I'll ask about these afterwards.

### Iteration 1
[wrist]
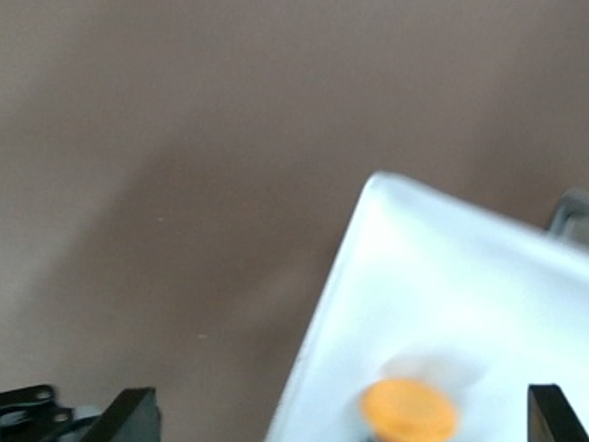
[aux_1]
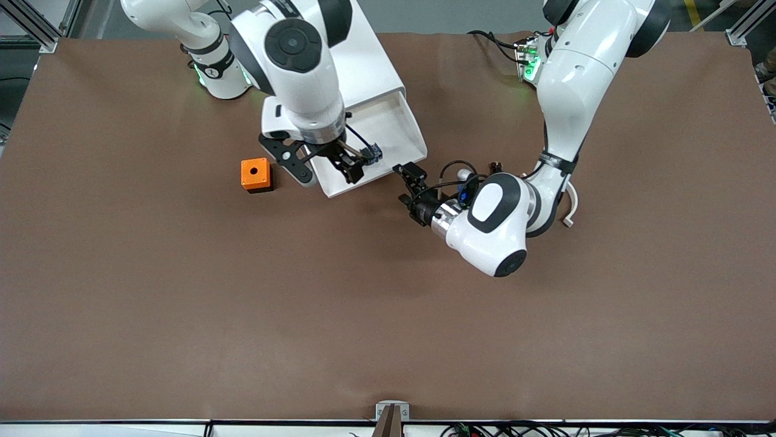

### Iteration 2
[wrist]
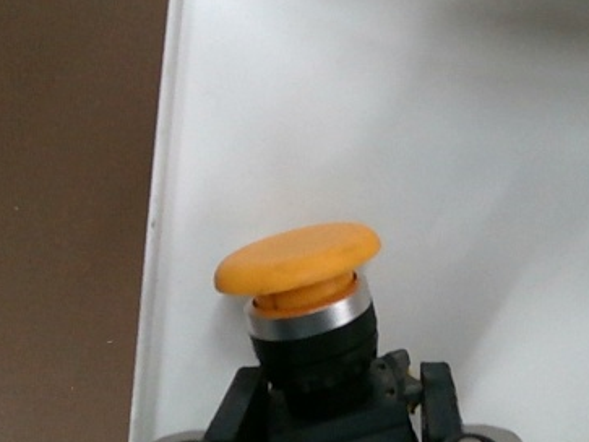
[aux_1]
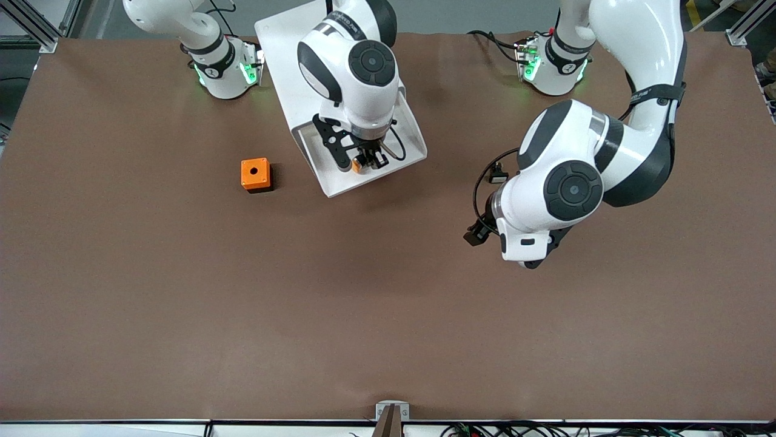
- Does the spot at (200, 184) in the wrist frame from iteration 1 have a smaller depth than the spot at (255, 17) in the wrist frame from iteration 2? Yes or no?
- No
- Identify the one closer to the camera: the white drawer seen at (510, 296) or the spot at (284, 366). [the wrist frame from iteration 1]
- The white drawer seen at (510, 296)
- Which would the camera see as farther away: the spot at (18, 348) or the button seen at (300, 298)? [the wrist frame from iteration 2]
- The spot at (18, 348)
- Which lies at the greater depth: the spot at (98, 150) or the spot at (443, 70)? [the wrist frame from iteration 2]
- The spot at (98, 150)
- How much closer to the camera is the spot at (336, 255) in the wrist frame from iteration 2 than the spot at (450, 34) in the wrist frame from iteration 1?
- 290 millimeters
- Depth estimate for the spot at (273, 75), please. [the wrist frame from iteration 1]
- About 451 millimeters
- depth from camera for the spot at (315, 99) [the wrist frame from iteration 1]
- About 453 millimeters
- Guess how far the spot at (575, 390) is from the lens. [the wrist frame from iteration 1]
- About 257 millimeters
